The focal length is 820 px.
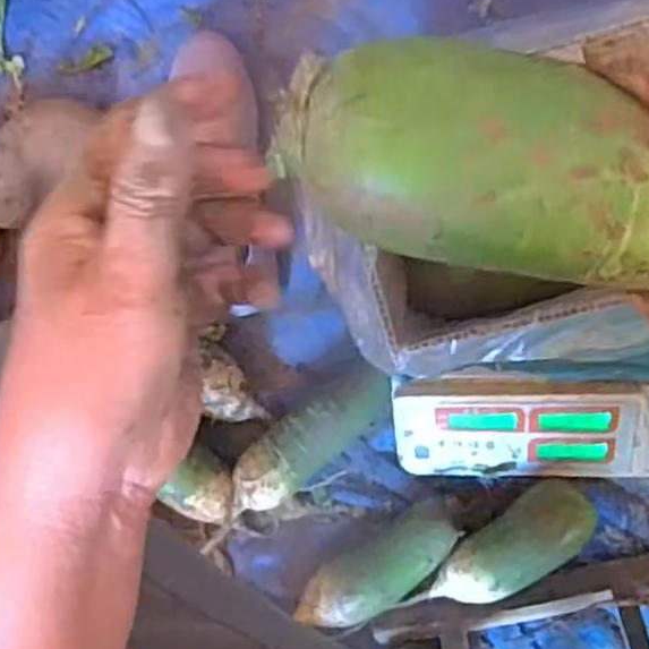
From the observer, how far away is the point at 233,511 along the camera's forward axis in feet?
2.28

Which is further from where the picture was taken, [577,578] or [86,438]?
[577,578]

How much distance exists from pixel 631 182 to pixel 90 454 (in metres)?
0.16

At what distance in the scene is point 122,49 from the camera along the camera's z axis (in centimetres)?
74.5

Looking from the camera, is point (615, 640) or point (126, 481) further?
point (615, 640)

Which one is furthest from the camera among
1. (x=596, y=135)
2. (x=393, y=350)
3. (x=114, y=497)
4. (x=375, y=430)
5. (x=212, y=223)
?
(x=375, y=430)

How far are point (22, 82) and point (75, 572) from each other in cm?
62.8

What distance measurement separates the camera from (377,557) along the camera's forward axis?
0.67 meters

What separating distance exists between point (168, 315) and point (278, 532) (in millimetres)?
533

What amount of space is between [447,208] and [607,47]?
64 mm

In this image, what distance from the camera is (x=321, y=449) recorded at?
68.1 centimetres

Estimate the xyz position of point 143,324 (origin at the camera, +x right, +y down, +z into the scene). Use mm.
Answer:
(-49, 0, 224)

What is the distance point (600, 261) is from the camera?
0.23 meters

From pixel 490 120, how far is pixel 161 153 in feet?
0.30

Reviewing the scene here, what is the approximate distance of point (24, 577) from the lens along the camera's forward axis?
23.3 centimetres

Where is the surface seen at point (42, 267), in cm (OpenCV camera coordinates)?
(-8.0, -1.6, 23.8)

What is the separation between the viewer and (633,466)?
65.5cm

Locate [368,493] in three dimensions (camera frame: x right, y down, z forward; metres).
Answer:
(0.038, 0.146, 0.713)

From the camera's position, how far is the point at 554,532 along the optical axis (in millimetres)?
657

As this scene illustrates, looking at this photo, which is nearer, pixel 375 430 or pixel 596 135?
pixel 596 135

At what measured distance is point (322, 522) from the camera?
719 mm

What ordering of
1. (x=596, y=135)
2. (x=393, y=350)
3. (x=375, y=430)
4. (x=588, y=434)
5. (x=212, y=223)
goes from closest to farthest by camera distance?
(x=596, y=135), (x=212, y=223), (x=393, y=350), (x=588, y=434), (x=375, y=430)

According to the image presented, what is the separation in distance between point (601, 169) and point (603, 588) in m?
0.54
